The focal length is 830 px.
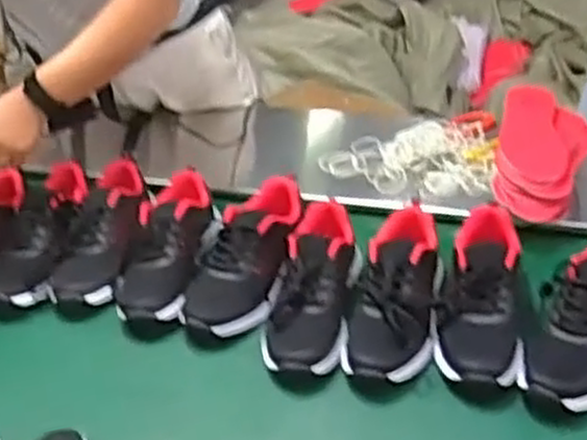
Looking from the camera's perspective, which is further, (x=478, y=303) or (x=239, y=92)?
(x=239, y=92)

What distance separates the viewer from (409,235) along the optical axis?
100.6 cm

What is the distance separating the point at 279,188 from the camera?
1.10 metres

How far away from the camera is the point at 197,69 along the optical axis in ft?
4.39

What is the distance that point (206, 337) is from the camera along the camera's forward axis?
39.11 inches

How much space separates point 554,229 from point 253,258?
1.285 ft

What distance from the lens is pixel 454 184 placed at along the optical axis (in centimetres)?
114.7

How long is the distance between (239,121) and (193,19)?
0.584 feet

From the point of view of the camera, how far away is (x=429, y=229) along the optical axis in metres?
1.02

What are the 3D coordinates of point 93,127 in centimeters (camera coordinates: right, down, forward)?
(-35.5, -16.4, 148.4)

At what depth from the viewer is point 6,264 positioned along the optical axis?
109.7 centimetres

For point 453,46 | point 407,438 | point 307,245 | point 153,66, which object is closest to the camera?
point 407,438

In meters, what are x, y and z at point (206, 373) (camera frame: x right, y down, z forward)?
(-0.103, 0.183, 0.988)

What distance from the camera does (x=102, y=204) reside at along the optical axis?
113.1cm

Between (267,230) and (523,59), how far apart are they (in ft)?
5.00

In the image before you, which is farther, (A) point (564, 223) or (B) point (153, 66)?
(B) point (153, 66)

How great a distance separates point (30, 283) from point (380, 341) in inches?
18.34

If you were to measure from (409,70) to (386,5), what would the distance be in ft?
0.66

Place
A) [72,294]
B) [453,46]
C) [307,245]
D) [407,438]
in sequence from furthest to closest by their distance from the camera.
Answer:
1. [453,46]
2. [72,294]
3. [307,245]
4. [407,438]

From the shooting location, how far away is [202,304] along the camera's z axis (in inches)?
40.83

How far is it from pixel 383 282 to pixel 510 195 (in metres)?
0.26

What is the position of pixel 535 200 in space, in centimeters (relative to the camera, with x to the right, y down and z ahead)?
(31.3, -2.5, 105.5)

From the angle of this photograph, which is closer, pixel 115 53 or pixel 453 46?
pixel 115 53
